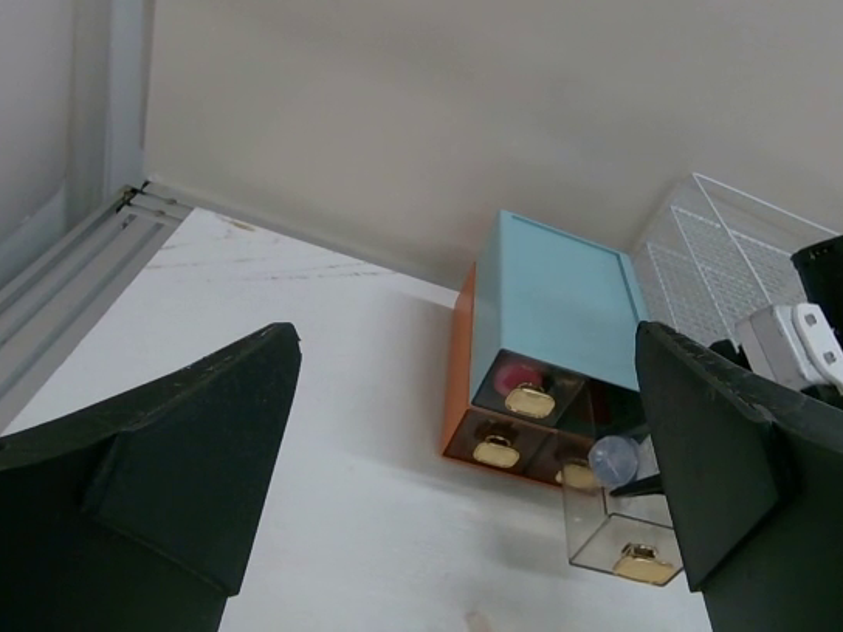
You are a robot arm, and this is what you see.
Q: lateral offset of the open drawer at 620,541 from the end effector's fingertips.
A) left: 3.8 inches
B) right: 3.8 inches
B)
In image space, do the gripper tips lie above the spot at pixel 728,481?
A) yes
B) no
A)
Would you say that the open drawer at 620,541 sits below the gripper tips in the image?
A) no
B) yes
B)
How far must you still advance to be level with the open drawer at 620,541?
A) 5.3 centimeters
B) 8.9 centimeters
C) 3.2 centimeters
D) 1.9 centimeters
C)
